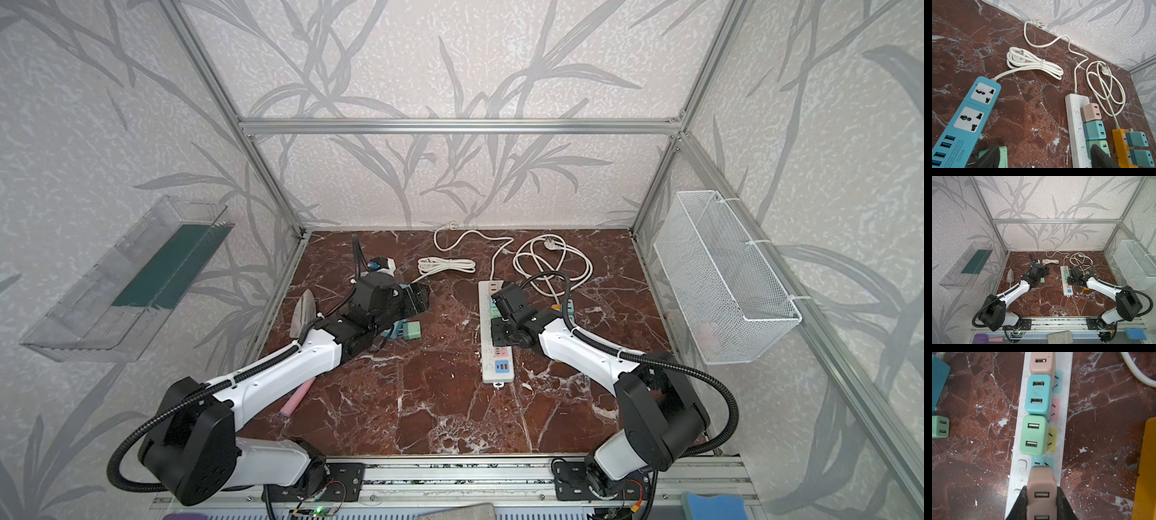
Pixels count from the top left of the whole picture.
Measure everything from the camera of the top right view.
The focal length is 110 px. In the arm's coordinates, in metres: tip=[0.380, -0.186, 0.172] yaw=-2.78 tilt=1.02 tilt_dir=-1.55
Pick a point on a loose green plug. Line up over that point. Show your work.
Loose green plug: at (1003, 157)
Spot straight below the gripper: (1007, 150)
Error right in the image ≈ -0.009 m
Error up in the image ≈ -0.010 m
Image right, in the arm's axes = (cos(yaw), sin(yaw)) = (cos(-2.78), sin(-2.78)) = (-0.935, -0.354)
Image up, in the arm's axes = (-sin(yaw), cos(yaw)) = (0.354, -0.935)
Move = error right × image right + error up × image up = -0.009 × (-0.935, -0.354) + (-0.010) × (0.354, -0.935) = (0.005, 0.013) m
Target = tip + move = (0.380, -0.186) + (0.005, 0.013) = (0.385, -0.173) m
Distance to move = √(0.005² + 0.013²) = 0.014 m
Lined up before the move (within 0.02 m)? 0.014 < 0.02, so yes
